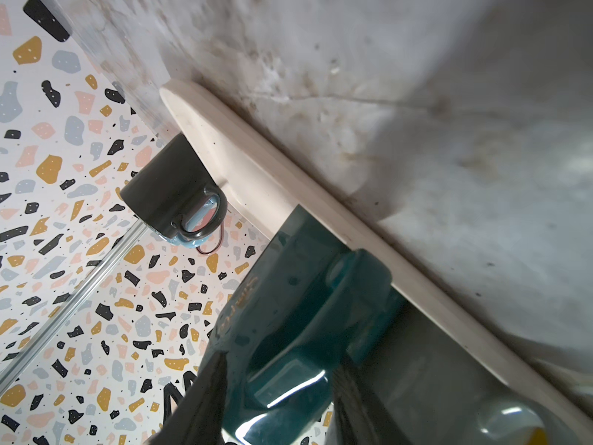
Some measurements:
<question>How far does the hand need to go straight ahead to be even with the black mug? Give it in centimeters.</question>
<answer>21.0 cm from the fingertips.</answer>
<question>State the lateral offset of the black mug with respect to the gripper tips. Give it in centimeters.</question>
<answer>Approximately 12.2 cm left.</answer>
